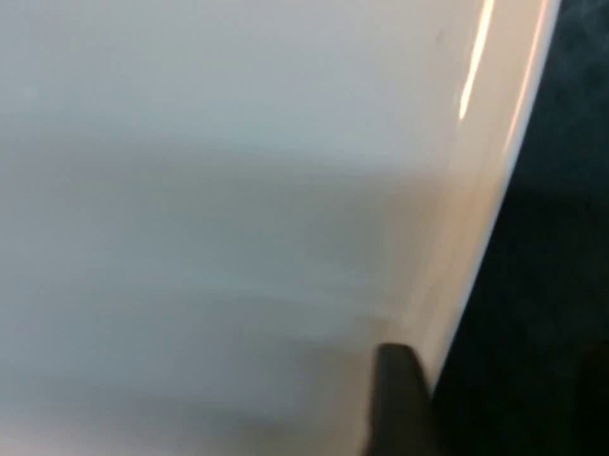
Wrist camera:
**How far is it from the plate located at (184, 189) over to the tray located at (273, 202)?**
~0.027 m.

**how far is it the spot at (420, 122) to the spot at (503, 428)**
~0.091 m.

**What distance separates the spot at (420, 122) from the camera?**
~0.159 m.

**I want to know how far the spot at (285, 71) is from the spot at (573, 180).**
~0.082 m.

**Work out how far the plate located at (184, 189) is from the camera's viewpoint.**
~0.172 m.

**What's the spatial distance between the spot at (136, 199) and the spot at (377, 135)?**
~0.075 m.

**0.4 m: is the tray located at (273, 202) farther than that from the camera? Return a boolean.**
False

